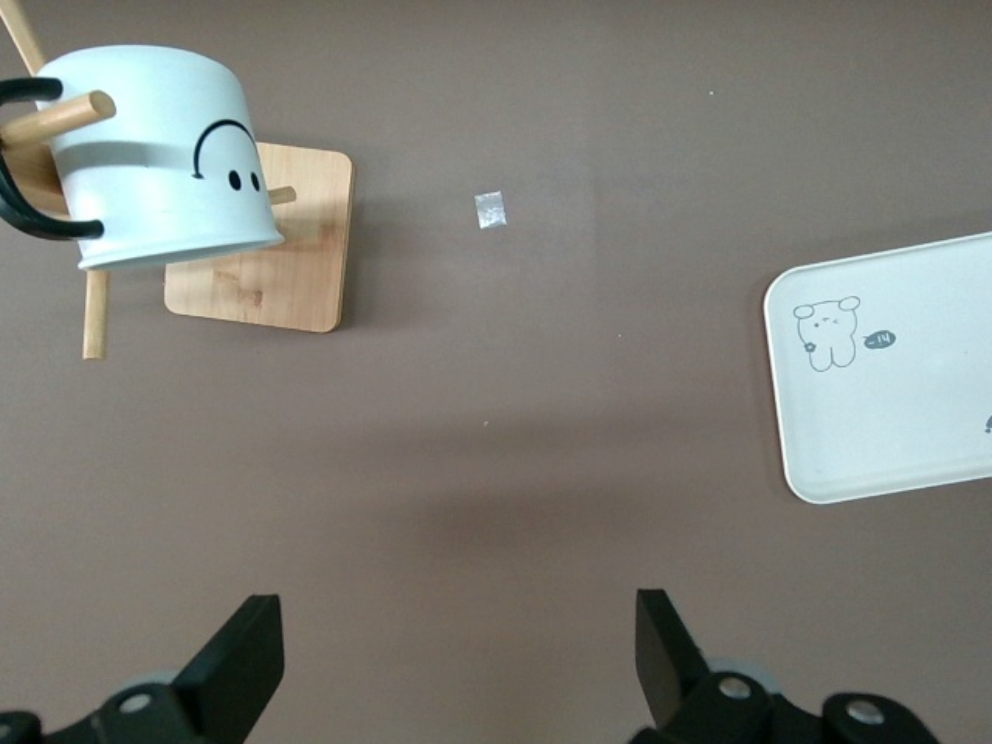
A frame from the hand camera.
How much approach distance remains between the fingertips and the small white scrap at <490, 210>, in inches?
15.2 in.

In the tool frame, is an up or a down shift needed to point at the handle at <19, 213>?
Up.

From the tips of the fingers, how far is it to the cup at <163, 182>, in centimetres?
21.1 cm.

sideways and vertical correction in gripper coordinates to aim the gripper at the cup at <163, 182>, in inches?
5.1 in to the left, 5.4 in up.

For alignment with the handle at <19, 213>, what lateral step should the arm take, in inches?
6.6 in to the left.

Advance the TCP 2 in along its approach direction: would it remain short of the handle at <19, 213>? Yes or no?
Yes.

